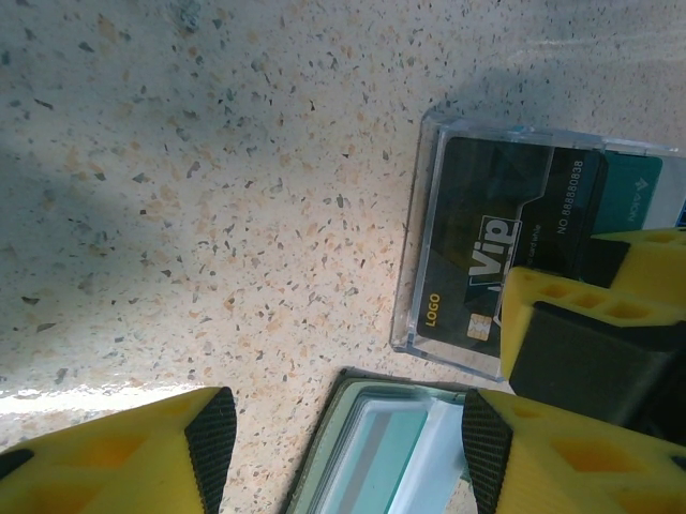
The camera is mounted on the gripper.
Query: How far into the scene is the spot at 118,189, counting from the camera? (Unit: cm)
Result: 10.1 centimetres.
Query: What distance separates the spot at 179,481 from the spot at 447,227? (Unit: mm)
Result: 137 millimetres.
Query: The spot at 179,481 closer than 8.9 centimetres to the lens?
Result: Yes.
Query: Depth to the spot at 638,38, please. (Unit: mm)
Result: 286 millimetres.
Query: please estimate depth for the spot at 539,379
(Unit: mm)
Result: 133 millimetres.
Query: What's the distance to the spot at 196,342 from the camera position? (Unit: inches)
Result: 5.0 inches.
